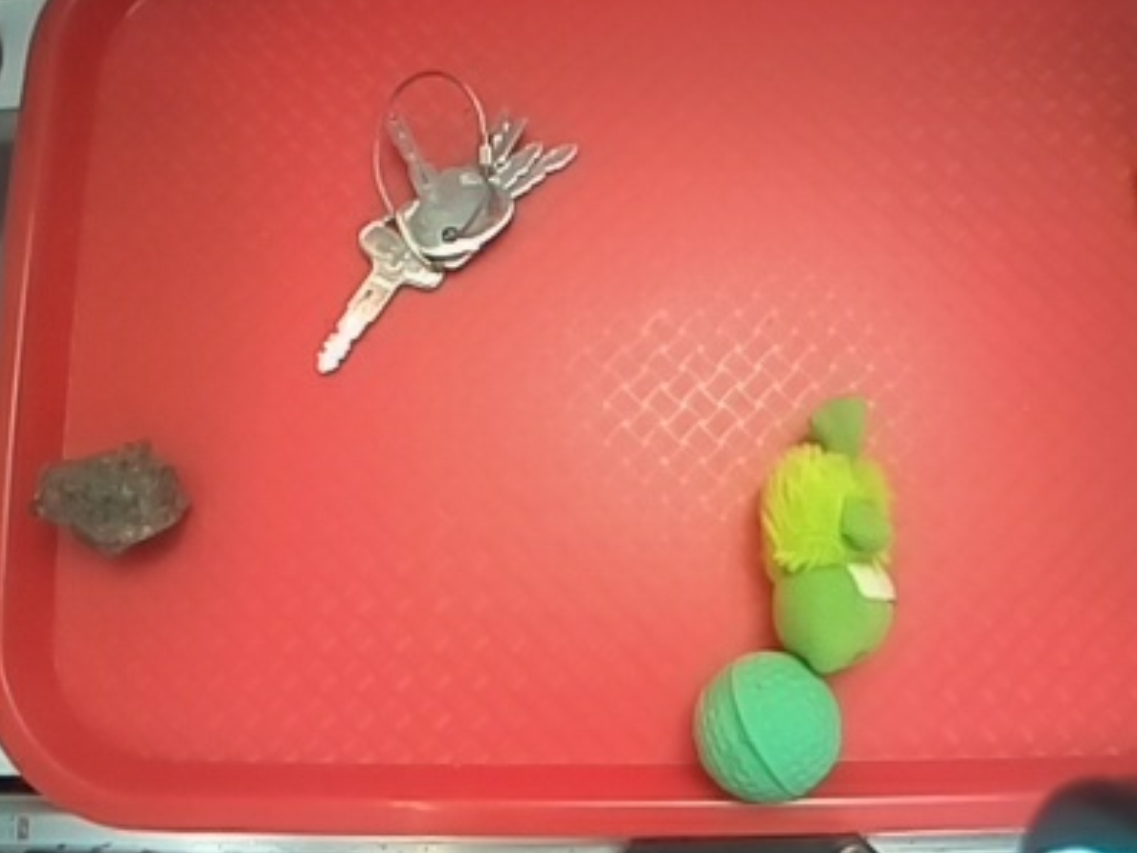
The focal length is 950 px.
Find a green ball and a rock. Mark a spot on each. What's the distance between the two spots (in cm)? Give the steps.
Green ball: pixel (768, 725), depth ≈ 24.5 cm
Rock: pixel (113, 495), depth ≈ 26.5 cm
Gap in the image plane ≈ 19.4 cm
Depth gap = 26.5 − 24.5 = 2.0 cm
Straight-line distance = √(gap in the image plane² + depth gap²) = √(19.4² + 2.0²) = 19.5 cm
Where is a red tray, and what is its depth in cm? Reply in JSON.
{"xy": [661, 785], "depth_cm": 26.3}
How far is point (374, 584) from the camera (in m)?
0.28
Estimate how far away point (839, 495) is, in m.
0.25
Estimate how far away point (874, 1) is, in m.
0.30
